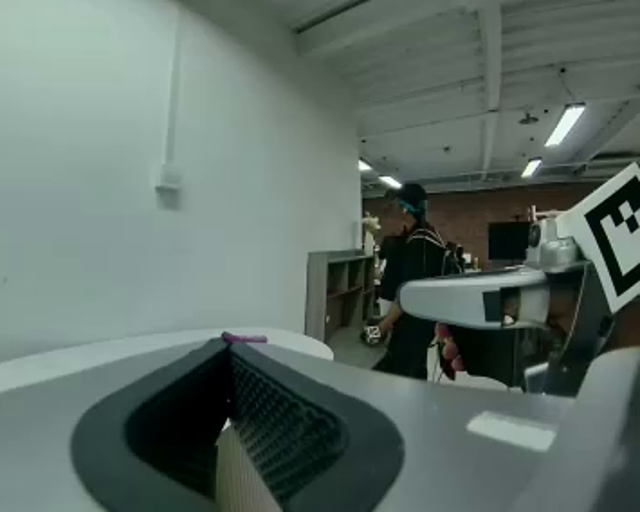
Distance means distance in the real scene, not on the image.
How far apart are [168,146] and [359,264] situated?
6.163ft

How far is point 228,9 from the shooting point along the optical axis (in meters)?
1.05

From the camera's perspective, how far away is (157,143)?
2.665 feet

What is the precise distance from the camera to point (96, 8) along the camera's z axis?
0.49 metres

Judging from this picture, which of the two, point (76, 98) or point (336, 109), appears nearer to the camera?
point (76, 98)

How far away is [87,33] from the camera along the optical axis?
49.2 centimetres

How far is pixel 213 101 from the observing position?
3.381 ft

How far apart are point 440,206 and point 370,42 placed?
3.92m

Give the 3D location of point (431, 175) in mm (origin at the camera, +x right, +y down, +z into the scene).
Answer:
(2077, -1371, 4954)

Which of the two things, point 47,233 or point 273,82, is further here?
point 273,82

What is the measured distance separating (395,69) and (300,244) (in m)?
1.94

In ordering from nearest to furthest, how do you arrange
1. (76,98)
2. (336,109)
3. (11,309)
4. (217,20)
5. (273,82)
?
(11,309) < (76,98) < (217,20) < (273,82) < (336,109)

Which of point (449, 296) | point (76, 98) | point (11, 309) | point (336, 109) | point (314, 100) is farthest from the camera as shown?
point (336, 109)

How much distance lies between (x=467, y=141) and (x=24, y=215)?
5.00m

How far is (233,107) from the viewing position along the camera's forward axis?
114.2 cm

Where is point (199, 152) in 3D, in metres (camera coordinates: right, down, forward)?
(-0.482, -0.429, 0.986)

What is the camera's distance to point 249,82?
1.23 m

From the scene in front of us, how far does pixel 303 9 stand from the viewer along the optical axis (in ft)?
4.73

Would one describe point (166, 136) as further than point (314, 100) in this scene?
No

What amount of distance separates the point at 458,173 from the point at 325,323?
4.41m

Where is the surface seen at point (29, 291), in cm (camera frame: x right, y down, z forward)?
(-78.7, 14.5, 48.6)

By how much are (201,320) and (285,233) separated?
2.323 feet

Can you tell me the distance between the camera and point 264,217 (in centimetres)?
138.3
